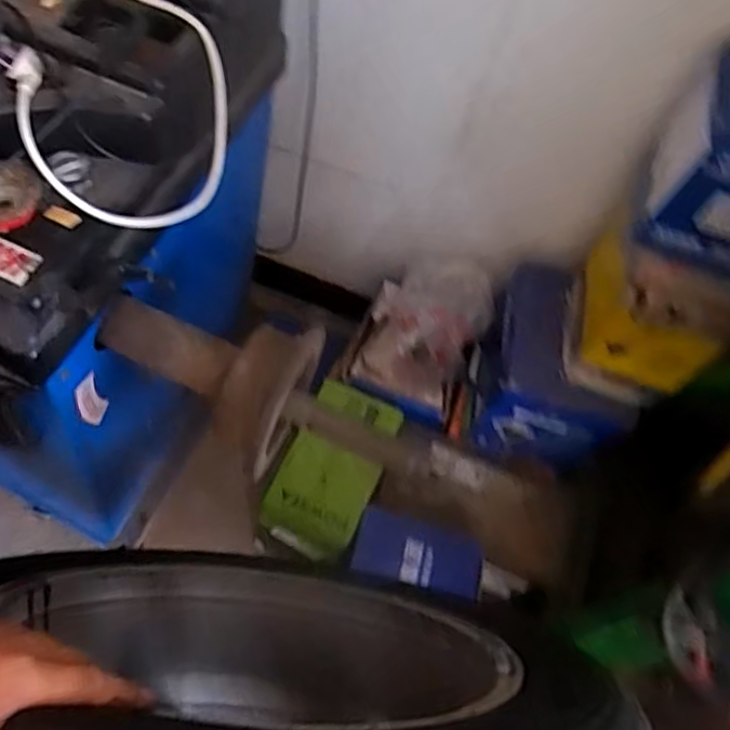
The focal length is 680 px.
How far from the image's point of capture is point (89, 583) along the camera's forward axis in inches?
30.48

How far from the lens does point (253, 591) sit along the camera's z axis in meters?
0.88

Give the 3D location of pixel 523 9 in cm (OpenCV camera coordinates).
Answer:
(20.7, -47.6, 92.7)

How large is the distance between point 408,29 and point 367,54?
0.244 ft

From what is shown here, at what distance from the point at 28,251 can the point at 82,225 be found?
5.9 cm

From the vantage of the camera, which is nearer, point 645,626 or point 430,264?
point 645,626

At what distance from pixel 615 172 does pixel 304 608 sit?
775 mm

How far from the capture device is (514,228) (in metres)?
1.19

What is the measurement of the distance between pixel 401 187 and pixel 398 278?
184mm

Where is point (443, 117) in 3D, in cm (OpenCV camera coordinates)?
(11.9, -39.1, 108.4)

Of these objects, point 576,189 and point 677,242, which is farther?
point 576,189

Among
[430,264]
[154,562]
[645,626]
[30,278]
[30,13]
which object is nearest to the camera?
[30,278]

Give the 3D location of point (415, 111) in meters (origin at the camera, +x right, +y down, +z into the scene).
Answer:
(0.076, -0.403, 1.084)

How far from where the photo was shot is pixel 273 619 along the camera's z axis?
85.6 centimetres

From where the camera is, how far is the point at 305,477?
106.7 centimetres

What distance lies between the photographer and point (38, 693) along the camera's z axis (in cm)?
36.9

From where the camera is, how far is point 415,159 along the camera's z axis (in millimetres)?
1155

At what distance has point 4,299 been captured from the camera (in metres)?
0.58

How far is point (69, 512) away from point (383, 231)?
744mm

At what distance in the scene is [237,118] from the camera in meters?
0.80

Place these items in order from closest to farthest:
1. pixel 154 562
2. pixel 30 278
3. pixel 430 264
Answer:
1. pixel 30 278
2. pixel 154 562
3. pixel 430 264

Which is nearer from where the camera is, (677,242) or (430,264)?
(677,242)

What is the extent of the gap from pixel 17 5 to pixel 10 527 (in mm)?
926
